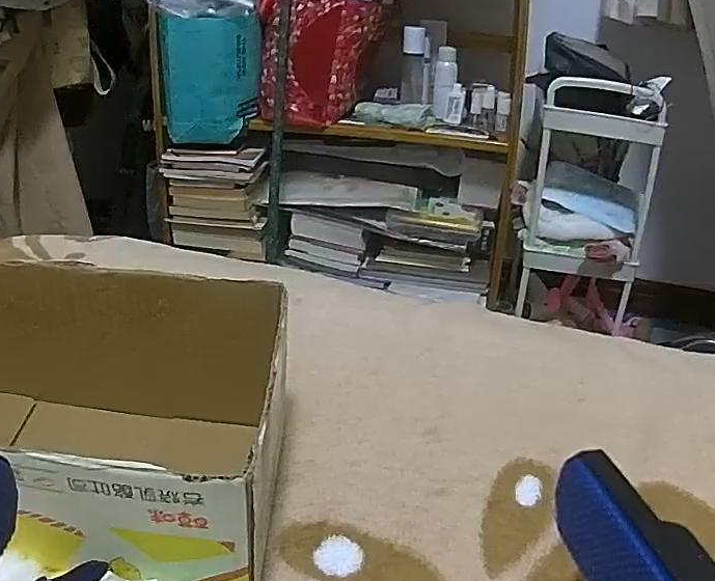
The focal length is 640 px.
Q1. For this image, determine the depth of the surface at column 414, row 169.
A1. 47.5 in

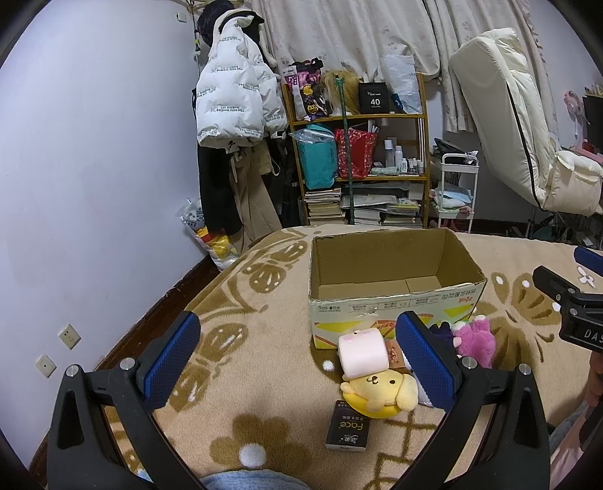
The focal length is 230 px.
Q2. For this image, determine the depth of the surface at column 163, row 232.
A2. 41.9 in

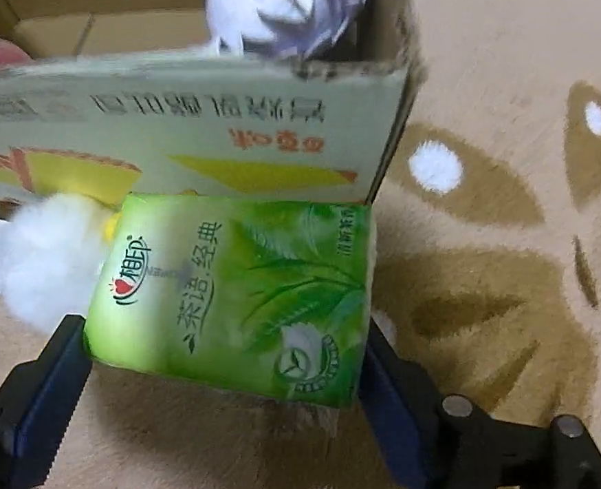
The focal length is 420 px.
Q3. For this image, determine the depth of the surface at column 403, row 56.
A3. 3.1 in

